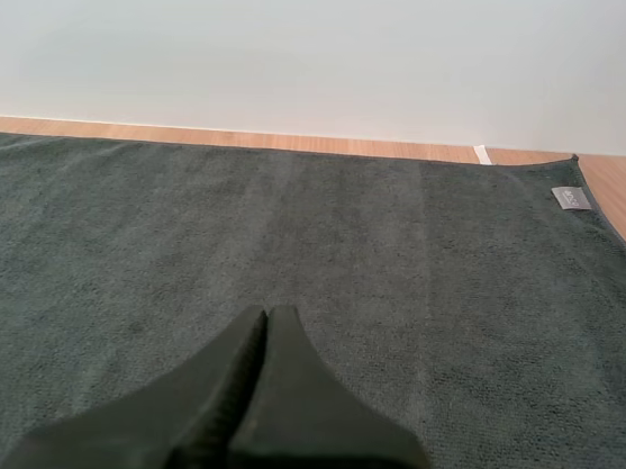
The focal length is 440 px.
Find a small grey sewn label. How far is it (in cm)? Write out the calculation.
Position in the image: (570, 197)
Endpoints: (555, 198), (587, 198)
Size in pixels = 587 - 555 = 32 px
Actual size ≈ 3.0 cm
Depth = focal length × actual size / size in pixels = 440 × 3.0 / 32 = 41.2 cm
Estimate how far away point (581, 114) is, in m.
0.446
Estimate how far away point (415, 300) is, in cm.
29.1
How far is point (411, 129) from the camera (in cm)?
47.0
